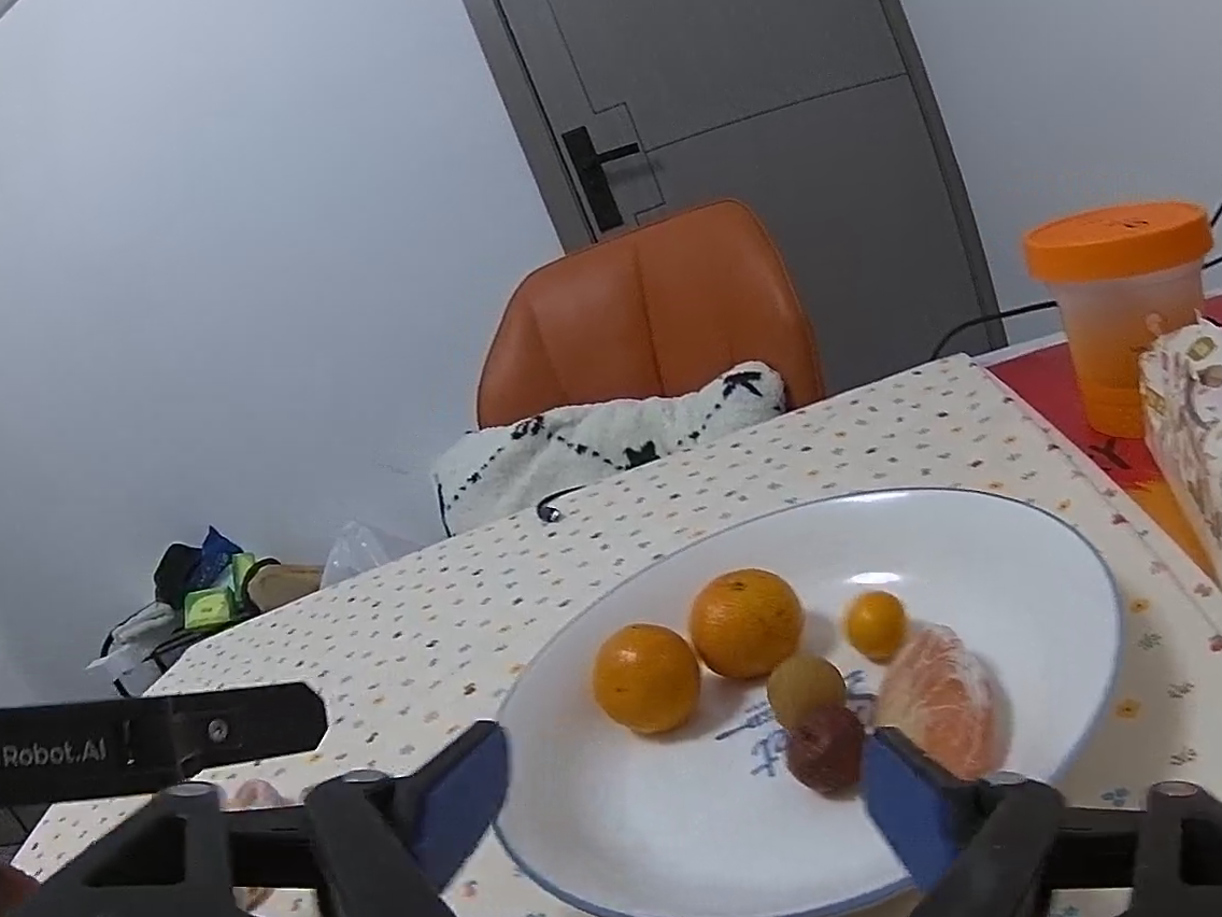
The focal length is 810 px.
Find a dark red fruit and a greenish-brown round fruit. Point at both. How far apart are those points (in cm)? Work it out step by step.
Dark red fruit: pixel (824, 747), depth ≈ 21.8 cm
Greenish-brown round fruit: pixel (806, 688), depth ≈ 23.8 cm
Gap in the image plane ≈ 1.4 cm
Depth gap = 23.8 - 21.8 = 2.0 cm
Total distance = √(gap in the image plane² + depth gap²) = √(1.4² + 2.0²) = 2.4 cm
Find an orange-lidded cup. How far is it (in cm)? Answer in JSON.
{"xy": [1120, 309], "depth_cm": 32.6}
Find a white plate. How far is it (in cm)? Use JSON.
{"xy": [1037, 567], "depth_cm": 24.5}
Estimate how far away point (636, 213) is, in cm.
160.6
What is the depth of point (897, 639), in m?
0.264
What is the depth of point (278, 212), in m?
1.565
